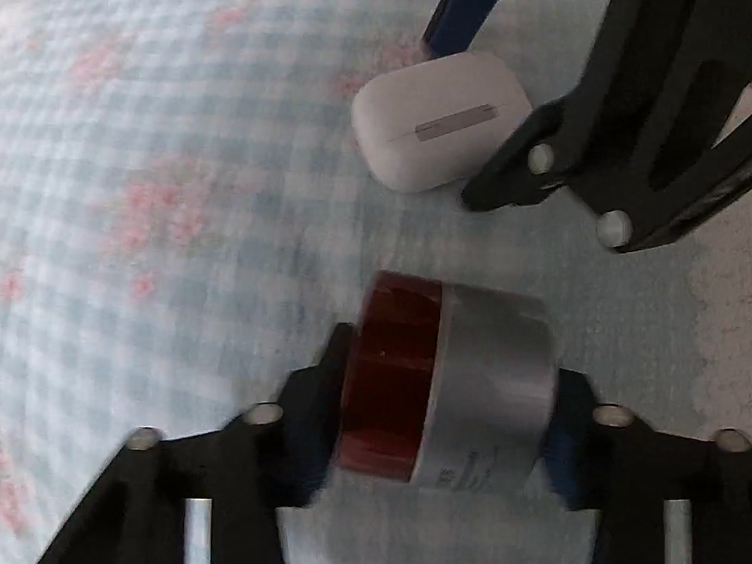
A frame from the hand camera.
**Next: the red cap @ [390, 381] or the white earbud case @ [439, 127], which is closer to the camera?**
The red cap.

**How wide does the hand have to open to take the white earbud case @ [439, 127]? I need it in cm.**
5.2 centimeters.

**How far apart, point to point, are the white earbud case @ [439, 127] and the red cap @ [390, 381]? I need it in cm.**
7.1 centimeters.

